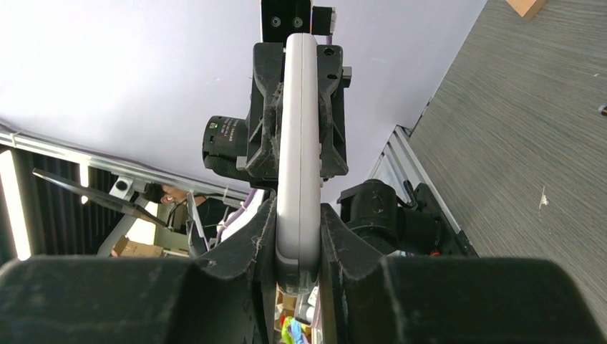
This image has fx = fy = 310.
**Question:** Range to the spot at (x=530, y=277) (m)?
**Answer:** About 0.033 m.

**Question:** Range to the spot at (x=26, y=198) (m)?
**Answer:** About 2.820 m.

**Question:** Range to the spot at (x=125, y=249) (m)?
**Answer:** About 3.810 m.

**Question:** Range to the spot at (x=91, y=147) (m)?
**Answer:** About 0.728 m.

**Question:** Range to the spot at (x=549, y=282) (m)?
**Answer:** About 0.033 m.

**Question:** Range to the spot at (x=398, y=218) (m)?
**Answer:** About 0.416 m.

